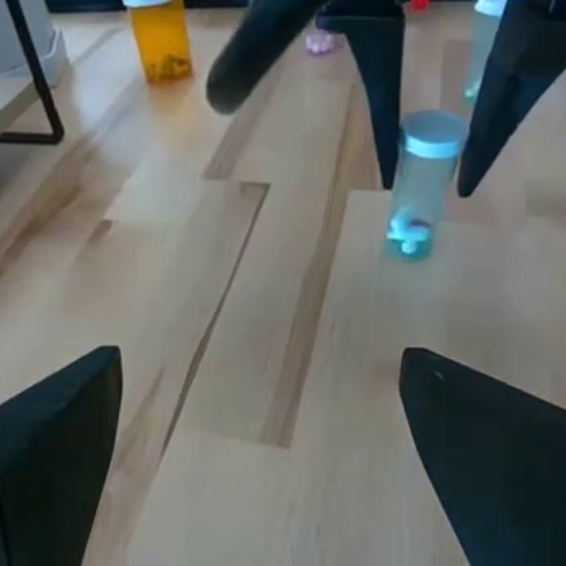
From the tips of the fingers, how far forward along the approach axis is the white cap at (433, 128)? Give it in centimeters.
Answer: 12
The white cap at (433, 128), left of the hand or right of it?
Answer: right
